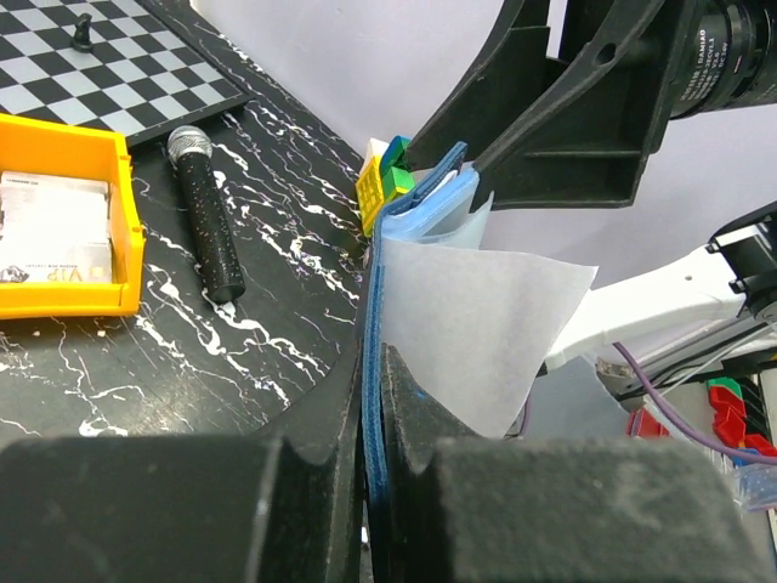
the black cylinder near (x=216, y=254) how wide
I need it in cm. 3.6 centimeters
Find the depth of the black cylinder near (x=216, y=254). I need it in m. 0.506 meters
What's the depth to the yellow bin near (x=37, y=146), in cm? 44.2 centimeters
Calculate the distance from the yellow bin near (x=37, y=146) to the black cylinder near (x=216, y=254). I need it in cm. 18.9 centimeters
